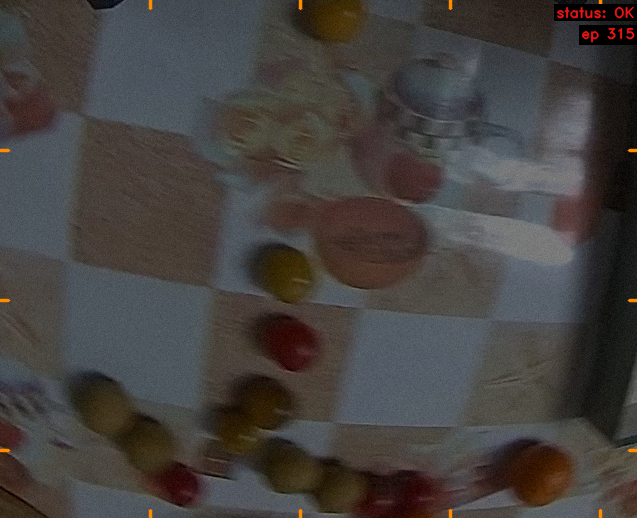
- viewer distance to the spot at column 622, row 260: 0.25m
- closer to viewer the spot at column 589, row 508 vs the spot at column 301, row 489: the spot at column 301, row 489
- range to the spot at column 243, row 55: 0.21m
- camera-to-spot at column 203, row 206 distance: 0.23m
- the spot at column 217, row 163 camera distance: 0.22m
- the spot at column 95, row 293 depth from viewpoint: 0.23m
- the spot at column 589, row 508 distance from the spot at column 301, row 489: 0.21m
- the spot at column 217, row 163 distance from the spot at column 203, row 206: 0.02m
